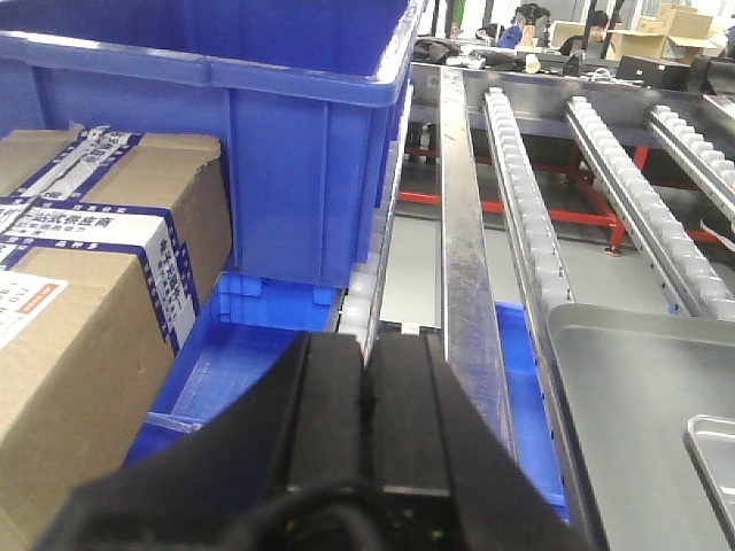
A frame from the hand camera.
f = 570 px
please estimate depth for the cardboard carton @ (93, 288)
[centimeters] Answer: Looks like 25.4 centimeters.
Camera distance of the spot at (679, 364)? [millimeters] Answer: The spot at (679, 364) sits about 409 millimeters away.
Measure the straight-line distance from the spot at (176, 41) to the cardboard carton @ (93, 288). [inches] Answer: Straight line: 23.3 inches.
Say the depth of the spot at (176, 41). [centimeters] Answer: About 75.4 centimeters.
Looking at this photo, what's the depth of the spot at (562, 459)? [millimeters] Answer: 352 millimeters from the camera.
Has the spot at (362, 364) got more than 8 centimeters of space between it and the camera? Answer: yes
